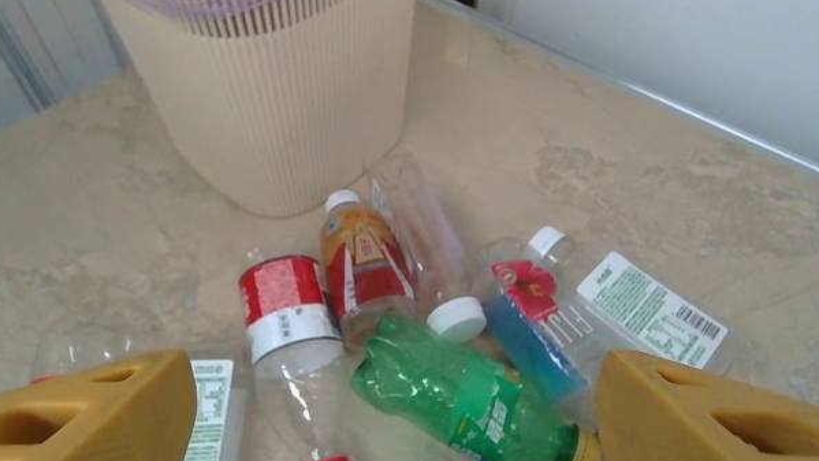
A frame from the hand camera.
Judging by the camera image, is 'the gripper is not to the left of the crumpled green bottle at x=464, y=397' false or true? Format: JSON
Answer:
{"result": "false"}
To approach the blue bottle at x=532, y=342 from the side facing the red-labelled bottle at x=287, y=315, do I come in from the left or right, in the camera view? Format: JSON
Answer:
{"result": "left"}
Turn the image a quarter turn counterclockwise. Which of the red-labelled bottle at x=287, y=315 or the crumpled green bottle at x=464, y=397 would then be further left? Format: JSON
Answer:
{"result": "the red-labelled bottle"}
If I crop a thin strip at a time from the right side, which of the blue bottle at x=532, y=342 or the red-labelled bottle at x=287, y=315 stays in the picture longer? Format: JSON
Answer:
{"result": "the red-labelled bottle"}
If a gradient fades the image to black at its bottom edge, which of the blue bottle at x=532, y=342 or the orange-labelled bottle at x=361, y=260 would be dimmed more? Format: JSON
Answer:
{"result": "the blue bottle"}
